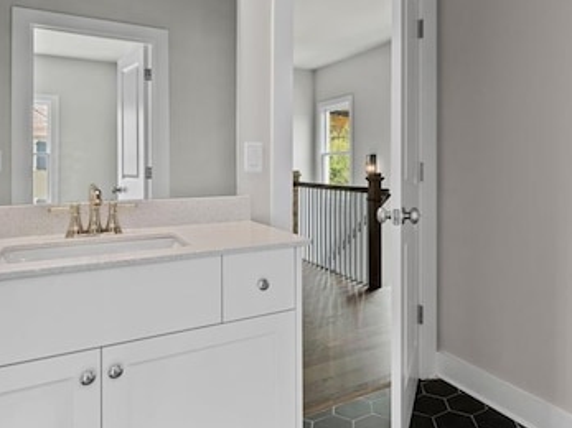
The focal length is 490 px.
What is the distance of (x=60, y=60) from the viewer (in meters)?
1.75

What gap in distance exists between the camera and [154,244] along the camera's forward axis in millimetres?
1725

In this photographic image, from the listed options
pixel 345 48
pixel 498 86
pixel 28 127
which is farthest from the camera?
pixel 345 48

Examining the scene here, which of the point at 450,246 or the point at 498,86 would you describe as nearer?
the point at 498,86

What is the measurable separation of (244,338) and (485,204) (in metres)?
1.32

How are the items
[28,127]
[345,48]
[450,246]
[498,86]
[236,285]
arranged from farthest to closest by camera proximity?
[345,48]
[450,246]
[498,86]
[28,127]
[236,285]

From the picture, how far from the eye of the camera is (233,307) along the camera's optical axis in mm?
1453

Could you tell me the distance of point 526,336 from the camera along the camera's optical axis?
2.02 metres

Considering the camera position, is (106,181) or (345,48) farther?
(345,48)

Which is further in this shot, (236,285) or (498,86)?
(498,86)

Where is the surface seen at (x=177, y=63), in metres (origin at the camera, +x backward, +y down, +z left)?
(-1.92, -0.59, 0.41)

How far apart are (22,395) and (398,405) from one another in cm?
114

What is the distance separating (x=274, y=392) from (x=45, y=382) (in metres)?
0.59

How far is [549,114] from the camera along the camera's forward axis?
1795 mm

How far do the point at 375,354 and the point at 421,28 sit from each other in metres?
1.88

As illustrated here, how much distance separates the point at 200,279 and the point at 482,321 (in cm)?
148

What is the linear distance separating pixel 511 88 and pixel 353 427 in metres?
1.61

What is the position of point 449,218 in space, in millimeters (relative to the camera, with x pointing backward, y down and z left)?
(-2419, 22, -846)

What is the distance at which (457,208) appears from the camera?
2.36 meters

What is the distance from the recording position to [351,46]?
5722 millimetres

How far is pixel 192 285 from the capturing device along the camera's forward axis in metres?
1.40

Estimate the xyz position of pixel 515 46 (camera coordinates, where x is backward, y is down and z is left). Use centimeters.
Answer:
(-192, -72, -99)

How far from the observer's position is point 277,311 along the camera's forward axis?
1.51m
